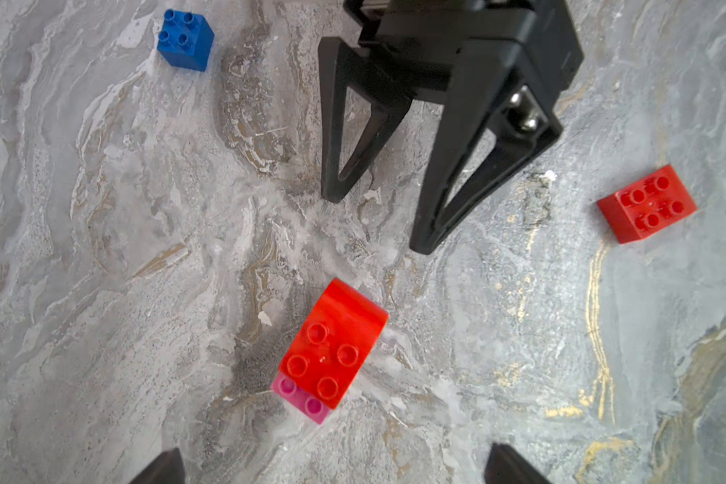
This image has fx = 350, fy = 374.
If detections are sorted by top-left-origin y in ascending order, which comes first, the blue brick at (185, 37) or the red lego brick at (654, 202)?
the blue brick
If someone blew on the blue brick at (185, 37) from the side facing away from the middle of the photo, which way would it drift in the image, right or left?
right
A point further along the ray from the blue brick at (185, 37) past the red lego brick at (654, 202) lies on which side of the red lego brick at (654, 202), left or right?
right
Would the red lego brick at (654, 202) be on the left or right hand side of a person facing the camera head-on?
left
